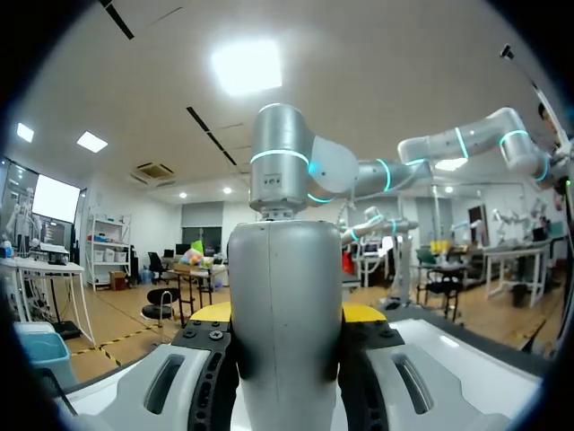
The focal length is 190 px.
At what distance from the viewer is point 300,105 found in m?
1.96

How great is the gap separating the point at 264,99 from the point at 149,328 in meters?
3.00

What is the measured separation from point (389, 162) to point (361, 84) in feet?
5.85

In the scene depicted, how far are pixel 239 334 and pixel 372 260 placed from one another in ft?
15.57

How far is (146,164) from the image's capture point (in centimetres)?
283.2

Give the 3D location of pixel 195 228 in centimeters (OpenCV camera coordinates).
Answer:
(-281.5, 18.9, 505.2)

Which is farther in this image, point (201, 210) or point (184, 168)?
point (201, 210)

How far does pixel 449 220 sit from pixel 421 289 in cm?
326.5

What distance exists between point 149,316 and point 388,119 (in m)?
3.46

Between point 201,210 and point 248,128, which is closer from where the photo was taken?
point 248,128

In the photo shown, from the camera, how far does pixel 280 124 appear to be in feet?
0.91

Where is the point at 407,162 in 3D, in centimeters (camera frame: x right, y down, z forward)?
(36.3, -18.7, 49.3)

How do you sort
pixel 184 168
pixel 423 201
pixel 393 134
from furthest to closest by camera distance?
pixel 423 201
pixel 184 168
pixel 393 134

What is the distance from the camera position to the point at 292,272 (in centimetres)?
6.8

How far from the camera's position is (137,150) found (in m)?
2.30

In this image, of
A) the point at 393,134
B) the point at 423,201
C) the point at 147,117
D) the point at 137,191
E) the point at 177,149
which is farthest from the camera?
the point at 423,201

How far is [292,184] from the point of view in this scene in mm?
270

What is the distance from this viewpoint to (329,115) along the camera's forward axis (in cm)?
213.8

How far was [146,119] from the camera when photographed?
5.576 feet

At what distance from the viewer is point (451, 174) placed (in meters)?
3.29

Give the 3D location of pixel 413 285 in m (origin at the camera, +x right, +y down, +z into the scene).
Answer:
(2.364, 1.218, 2.977)

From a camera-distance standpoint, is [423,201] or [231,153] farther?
[423,201]

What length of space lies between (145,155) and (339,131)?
3.33 metres
